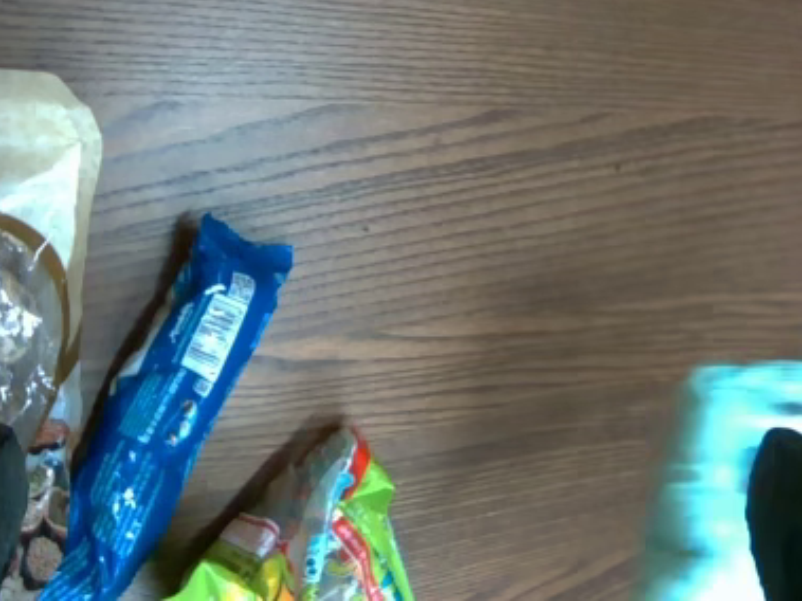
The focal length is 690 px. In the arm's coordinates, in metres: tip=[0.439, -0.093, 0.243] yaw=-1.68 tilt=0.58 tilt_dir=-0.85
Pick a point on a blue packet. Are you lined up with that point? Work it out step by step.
Blue packet: pixel (174, 381)
Spot straight below the gripper: (161, 273)
Gap right in the picture ≈ 0.002 m
Gap up in the picture ≈ -0.043 m
Picture right, in the arm's axes = (cos(yaw), sin(yaw)) = (cos(-1.68), sin(-1.68)) = (-0.109, -0.994)
Picture up, in the arm's axes = (-sin(yaw), cos(yaw)) = (0.994, -0.109)
Move = gap right · picture right + gap up · picture up = 0.002 · (-0.109, -0.994) + (-0.043) · (0.994, -0.109) = (-0.043, 0.003) m
Goal = tip + move = (0.439, -0.093) + (-0.043, 0.003) = (0.396, -0.090) m
Distance to move = √((-0.043)² + 0.003²) = 0.043 m
Lined up (within 0.02 m)? 0.043 ≥ 0.02, so no
